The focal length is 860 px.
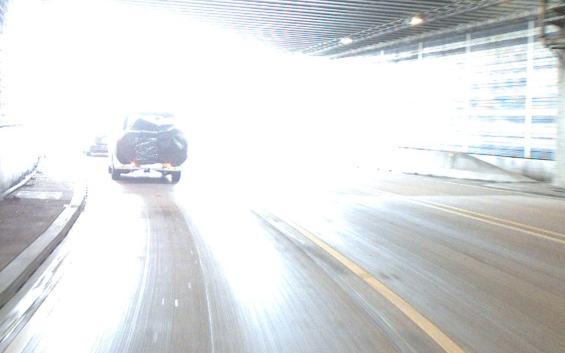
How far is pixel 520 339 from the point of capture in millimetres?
6273

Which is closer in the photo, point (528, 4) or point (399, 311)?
point (399, 311)

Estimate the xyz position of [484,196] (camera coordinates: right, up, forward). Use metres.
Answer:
(4.40, -0.42, 18.99)

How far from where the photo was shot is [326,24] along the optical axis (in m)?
32.3

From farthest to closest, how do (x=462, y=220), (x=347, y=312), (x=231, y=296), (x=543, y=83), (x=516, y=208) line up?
1. (x=543, y=83)
2. (x=516, y=208)
3. (x=462, y=220)
4. (x=231, y=296)
5. (x=347, y=312)

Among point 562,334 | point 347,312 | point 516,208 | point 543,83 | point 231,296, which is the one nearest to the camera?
point 562,334

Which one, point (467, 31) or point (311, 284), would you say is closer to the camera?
point (311, 284)

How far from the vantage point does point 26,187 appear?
18287 millimetres

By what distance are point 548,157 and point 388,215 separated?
39.7 feet

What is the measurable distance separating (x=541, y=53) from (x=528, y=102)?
148cm

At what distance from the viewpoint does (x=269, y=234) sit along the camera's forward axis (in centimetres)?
1212

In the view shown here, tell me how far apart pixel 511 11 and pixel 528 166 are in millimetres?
4713

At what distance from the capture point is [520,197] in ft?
61.9

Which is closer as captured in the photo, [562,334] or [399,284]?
[562,334]

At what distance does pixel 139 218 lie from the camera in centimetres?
1398

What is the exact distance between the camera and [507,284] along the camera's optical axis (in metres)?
8.47

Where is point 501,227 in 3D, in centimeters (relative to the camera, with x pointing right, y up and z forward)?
(326, -72, 1300)

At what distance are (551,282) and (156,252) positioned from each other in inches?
180

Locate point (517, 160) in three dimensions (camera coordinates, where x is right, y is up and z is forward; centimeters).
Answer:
(723, 48, 2680)

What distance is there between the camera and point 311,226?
1303cm

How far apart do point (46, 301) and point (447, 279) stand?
386 cm

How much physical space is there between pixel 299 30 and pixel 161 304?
28.4 m

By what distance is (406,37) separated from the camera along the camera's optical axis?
35382 mm
